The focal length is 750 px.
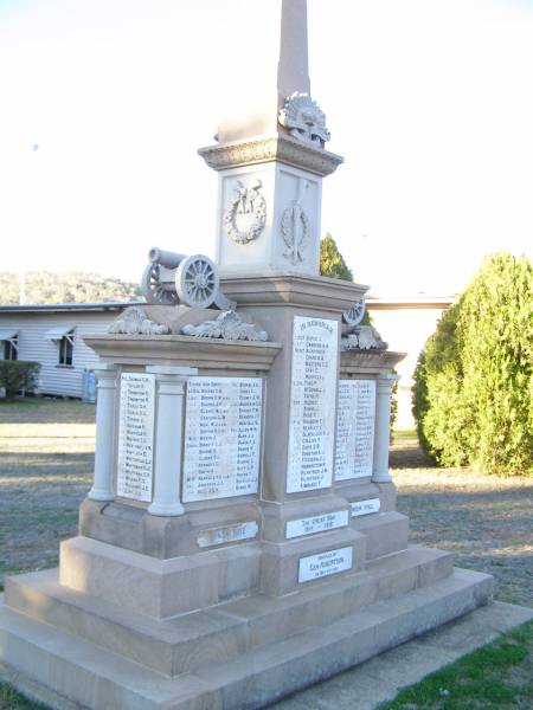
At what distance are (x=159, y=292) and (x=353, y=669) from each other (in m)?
2.91

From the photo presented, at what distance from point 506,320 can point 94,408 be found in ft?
50.7

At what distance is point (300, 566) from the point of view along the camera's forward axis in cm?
529

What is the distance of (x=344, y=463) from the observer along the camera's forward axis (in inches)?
257

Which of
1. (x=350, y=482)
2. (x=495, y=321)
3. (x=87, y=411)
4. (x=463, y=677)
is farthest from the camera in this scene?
(x=87, y=411)

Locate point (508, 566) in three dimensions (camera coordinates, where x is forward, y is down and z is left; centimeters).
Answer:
(789, 222, -255)

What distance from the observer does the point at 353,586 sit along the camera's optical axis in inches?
214

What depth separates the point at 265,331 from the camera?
18.0 feet

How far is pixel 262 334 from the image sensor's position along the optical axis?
5.41 meters

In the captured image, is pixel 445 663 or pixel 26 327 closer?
pixel 445 663

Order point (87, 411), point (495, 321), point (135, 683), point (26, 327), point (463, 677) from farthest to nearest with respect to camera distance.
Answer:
point (26, 327) > point (87, 411) > point (495, 321) > point (463, 677) > point (135, 683)

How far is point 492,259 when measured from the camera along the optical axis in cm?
1488

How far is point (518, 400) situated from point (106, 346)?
10825 millimetres

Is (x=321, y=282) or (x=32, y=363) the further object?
(x=32, y=363)

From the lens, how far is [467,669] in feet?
16.5

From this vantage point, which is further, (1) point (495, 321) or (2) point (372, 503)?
(1) point (495, 321)

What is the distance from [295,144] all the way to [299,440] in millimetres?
2195

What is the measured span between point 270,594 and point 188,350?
1780 millimetres

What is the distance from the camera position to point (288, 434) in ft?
17.9

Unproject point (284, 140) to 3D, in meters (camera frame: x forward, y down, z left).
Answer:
(5.49, -1.57, -0.13)

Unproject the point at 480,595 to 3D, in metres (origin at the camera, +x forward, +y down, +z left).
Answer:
(6.38, 2.05, -1.82)

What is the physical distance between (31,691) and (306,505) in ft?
7.29

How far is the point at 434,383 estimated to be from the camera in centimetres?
1535
